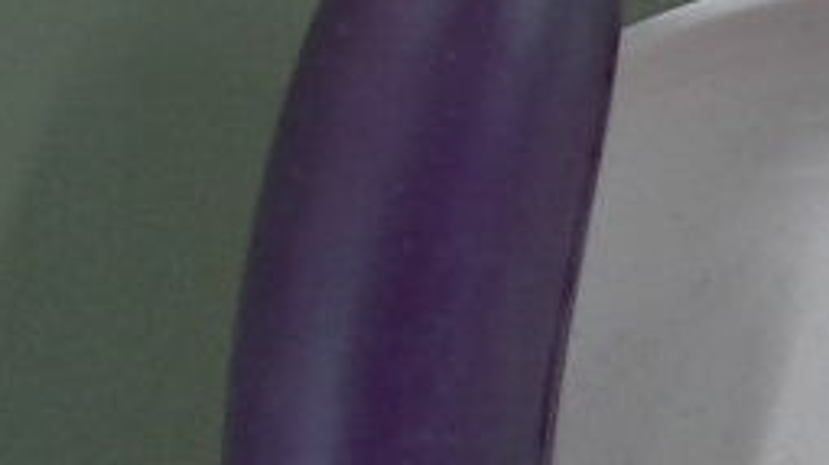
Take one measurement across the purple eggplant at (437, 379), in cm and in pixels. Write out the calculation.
Actual size ≈ 3.8 cm
Edges: (232, 361), (556, 391)
Size in the image = √((556 − 232)² + (391 − 361)²) = 325 px
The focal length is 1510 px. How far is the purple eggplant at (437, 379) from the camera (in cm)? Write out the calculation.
Depth = focal length × actual size / size in the image = 1510 × 3.8 / 325 = 17.7 cm
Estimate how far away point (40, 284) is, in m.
0.239
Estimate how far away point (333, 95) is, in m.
0.171
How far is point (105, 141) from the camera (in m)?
0.239
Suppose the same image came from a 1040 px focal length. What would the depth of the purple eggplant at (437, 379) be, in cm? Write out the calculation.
Depth = focal length × actual size / size in the image = 1040 × 3.8 / 325 = 12.2 cm
